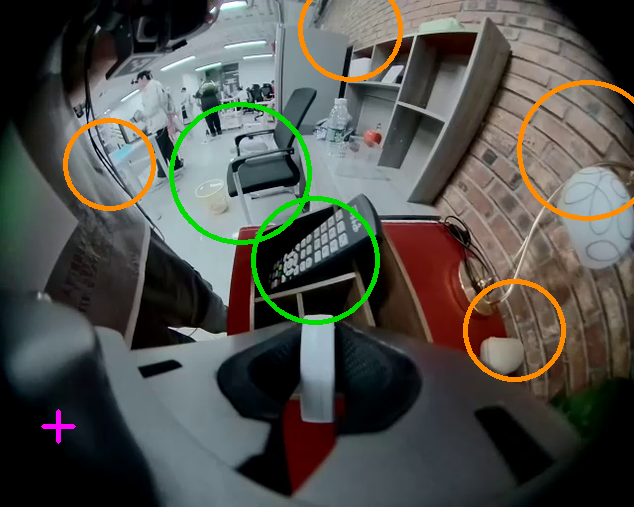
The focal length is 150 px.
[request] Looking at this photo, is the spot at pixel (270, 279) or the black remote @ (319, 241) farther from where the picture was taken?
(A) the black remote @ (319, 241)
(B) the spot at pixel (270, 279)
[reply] B
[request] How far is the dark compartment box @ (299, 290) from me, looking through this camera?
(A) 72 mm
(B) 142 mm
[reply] B
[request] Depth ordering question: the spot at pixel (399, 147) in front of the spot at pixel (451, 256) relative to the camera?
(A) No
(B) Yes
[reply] A
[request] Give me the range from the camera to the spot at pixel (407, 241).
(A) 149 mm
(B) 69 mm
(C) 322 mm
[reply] C
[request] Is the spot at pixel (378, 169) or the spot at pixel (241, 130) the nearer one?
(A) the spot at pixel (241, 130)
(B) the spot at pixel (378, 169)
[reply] B
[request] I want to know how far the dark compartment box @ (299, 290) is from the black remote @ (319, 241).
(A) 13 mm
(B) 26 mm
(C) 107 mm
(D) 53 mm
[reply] D
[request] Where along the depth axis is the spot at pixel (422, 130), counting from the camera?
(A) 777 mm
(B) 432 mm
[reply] B
